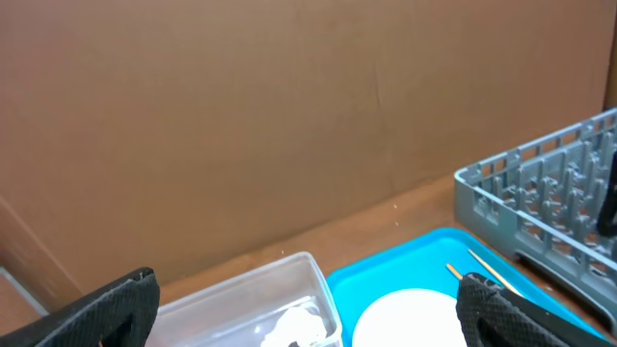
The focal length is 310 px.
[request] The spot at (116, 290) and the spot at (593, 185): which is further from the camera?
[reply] spot at (593, 185)
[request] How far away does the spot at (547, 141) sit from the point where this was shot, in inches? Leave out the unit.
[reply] 26.1
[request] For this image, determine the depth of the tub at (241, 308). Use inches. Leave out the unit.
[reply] 21.9
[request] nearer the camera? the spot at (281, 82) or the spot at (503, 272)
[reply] spot at (503, 272)
